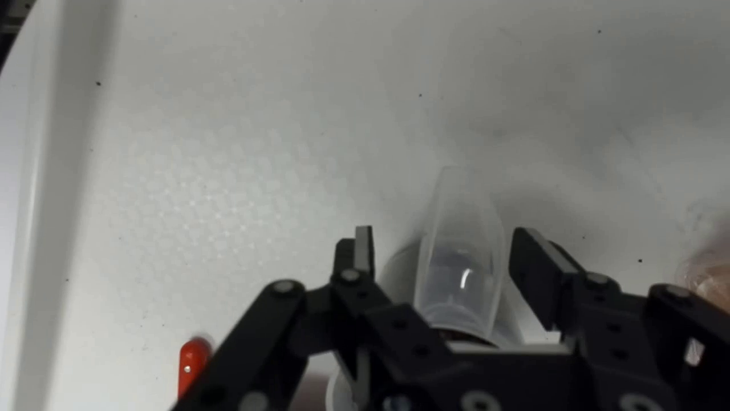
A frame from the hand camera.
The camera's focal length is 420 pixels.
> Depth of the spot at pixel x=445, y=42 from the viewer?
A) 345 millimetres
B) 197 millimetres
B
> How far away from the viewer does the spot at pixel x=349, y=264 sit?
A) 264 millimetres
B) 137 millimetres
B
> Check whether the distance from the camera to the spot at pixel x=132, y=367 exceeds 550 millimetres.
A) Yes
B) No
B
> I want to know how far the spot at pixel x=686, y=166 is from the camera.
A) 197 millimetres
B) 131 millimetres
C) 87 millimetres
A
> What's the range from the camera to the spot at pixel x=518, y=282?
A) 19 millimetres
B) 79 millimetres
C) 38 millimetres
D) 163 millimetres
D
